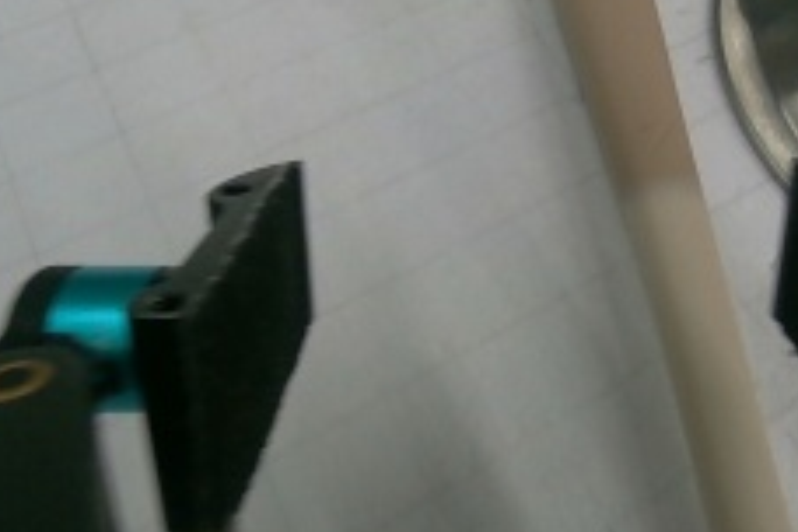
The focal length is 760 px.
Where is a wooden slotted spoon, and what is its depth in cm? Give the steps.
Pixel: (642, 187)
Opposite edges: (623, 224), (704, 200)
Apparent size = sqrt((704 - 623)^2 + (224 - 200)^2) = 84 px
Real size: about 1.8 cm
Distance = focal length * real size / apparent size = 760 * 1.8 / 84 = 16.3 cm
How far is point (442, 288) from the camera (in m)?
0.150
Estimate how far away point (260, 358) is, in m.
0.081
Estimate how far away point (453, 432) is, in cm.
13.7
